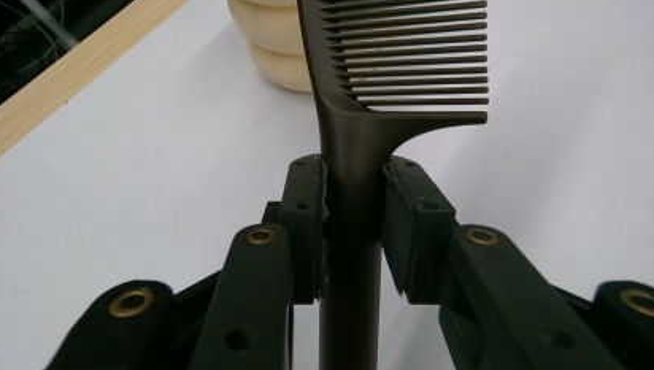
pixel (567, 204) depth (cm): 17
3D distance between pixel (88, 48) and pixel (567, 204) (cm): 43
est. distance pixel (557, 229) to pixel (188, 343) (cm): 17
